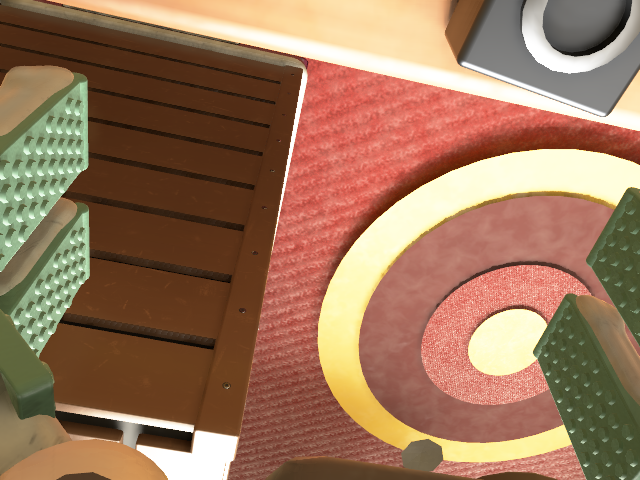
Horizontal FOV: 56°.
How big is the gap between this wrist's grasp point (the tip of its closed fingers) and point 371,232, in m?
1.150

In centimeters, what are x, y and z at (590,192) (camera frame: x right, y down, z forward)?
(54.4, -9.6, 120.6)

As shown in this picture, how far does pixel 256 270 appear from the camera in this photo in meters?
0.522

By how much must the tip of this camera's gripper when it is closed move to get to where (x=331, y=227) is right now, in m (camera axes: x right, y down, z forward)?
(0.020, -0.026, 1.185)

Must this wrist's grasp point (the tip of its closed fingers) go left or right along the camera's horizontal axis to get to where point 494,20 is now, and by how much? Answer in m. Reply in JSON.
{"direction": "right", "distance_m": 0.070}

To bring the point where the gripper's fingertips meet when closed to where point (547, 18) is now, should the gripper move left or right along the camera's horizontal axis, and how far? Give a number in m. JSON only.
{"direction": "right", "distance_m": 0.093}

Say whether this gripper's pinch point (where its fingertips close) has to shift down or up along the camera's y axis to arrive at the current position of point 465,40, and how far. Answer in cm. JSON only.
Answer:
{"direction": "up", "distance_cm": 8.7}

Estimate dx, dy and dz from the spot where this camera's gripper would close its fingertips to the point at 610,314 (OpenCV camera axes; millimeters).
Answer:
(62, 19, 2)

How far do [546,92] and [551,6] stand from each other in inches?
1.52

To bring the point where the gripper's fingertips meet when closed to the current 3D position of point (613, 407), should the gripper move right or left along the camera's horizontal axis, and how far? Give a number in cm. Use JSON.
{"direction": "right", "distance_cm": 5.4}

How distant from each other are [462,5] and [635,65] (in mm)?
83

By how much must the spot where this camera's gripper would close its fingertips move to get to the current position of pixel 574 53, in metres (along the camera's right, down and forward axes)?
(0.107, -0.080, 0.128)

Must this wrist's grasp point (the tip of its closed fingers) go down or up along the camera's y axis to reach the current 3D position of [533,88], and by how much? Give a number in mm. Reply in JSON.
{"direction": "up", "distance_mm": 68}

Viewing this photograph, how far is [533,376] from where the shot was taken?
149.1cm

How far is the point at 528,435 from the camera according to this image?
5.363 ft

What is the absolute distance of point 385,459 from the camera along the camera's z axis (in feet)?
5.876

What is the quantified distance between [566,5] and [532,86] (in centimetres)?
3.6

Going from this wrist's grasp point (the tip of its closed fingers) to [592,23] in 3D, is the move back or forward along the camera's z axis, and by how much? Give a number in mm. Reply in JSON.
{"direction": "forward", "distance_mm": 122}

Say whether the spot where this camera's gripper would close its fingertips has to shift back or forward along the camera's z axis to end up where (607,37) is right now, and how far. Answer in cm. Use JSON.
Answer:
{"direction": "forward", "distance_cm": 12.5}

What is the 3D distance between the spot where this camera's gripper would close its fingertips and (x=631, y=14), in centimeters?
19.2
